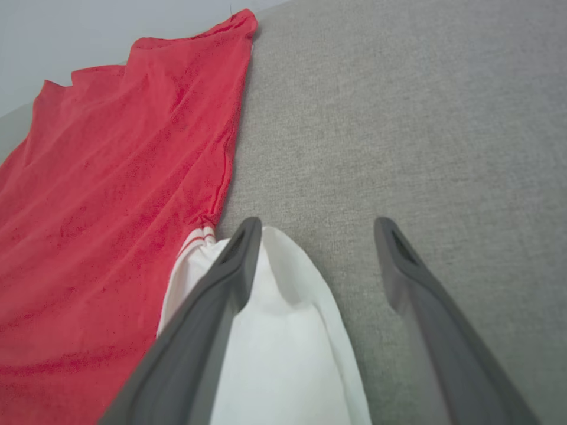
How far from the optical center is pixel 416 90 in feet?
0.605

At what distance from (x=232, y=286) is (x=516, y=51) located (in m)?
0.234

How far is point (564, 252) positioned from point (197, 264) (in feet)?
0.603

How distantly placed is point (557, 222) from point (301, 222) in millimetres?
129

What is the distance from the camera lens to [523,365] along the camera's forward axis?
0.345 feet

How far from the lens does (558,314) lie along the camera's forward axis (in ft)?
0.350

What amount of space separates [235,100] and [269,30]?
125 millimetres

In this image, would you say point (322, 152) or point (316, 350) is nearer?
point (316, 350)

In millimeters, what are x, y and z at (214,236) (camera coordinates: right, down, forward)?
(-41, 14, 179)

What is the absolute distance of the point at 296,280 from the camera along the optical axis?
0.151 meters

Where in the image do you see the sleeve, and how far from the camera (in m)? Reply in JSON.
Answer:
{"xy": [287, 347], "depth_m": 0.141}

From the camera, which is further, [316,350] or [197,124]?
[197,124]

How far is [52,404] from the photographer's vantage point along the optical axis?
0.174 metres

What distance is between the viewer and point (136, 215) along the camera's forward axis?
219 millimetres

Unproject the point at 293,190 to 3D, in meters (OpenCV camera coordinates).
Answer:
(0.007, -0.014, 0.181)

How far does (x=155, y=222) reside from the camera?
206 mm

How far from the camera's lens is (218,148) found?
21.6 centimetres

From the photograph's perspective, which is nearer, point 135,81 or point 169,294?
point 169,294
